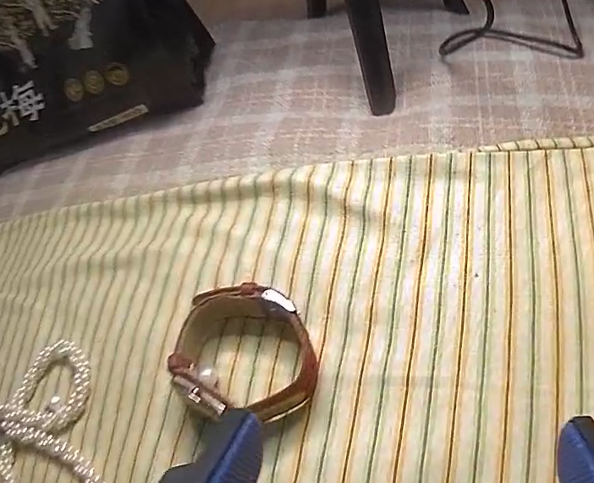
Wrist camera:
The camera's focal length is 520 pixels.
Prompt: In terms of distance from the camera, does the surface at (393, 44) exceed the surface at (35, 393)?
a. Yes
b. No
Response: a

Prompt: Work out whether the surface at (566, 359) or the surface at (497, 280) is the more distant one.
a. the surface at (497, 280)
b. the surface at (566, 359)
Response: a

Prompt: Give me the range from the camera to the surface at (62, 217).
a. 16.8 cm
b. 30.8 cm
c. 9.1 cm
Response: b

